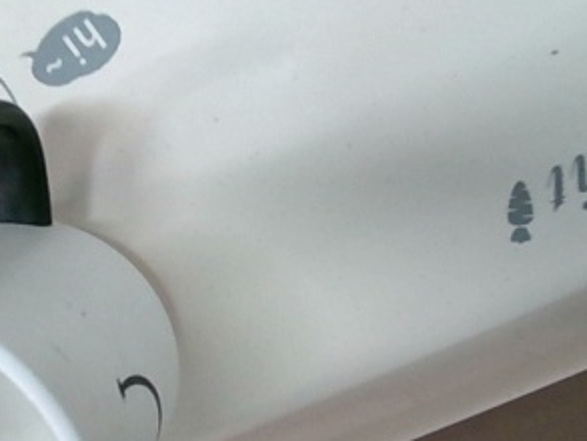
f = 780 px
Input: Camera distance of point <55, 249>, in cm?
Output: 19.2
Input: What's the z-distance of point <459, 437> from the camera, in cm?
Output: 23.3
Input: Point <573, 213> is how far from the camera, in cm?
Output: 21.6
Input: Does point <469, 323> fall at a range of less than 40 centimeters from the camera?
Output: yes
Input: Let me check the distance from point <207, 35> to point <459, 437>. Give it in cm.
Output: 13.9
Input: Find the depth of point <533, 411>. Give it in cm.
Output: 22.9
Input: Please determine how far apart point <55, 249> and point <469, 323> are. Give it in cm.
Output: 11.7
